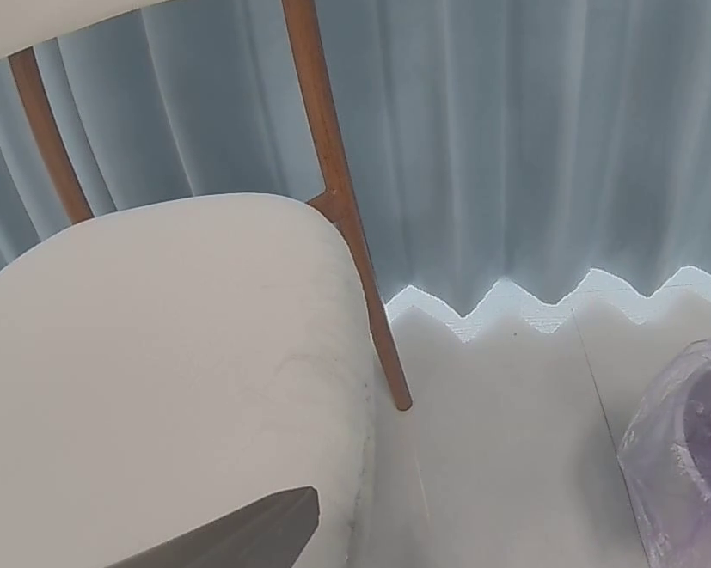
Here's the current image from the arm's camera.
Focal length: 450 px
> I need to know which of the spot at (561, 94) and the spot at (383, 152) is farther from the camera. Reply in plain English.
Of the spot at (561, 94) and the spot at (383, 152), the camera is farther from the spot at (383, 152).
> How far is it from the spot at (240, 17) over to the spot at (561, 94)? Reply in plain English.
Measured point to point, the spot at (240, 17) and the spot at (561, 94) are 51 centimetres apart.
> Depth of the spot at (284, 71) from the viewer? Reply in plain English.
Looking through the camera, the spot at (284, 71) is about 71 centimetres away.
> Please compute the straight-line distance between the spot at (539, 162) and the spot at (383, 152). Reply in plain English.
The straight-line distance between the spot at (539, 162) and the spot at (383, 152) is 27 centimetres.
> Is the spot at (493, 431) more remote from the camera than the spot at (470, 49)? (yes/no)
Yes.
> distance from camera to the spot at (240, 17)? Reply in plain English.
Along the camera's viewing axis, the spot at (240, 17) is 64 centimetres out.
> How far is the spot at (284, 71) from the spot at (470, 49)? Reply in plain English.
The direct distance between the spot at (284, 71) and the spot at (470, 49) works out to 31 centimetres.
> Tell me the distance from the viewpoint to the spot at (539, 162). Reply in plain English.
The range from the camera to the spot at (539, 162) is 71 centimetres.
